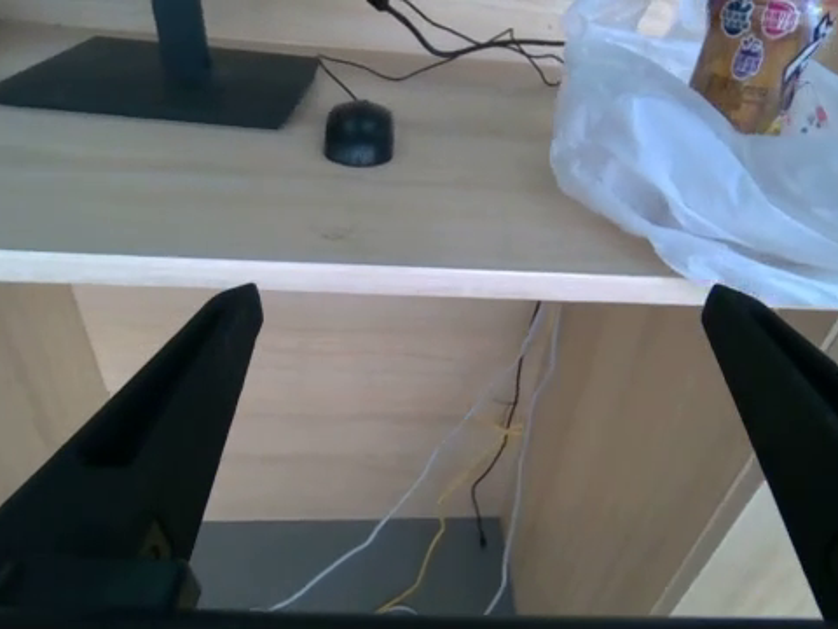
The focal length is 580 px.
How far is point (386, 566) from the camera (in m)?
1.102
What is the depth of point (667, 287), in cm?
33.4
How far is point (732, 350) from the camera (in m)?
0.121
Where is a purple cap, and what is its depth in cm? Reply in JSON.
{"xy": [765, 60], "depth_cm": 30.7}
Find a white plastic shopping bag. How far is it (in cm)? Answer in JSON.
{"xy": [762, 193], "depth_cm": 27.3}
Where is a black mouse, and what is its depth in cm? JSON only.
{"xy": [360, 133], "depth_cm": 41.1}
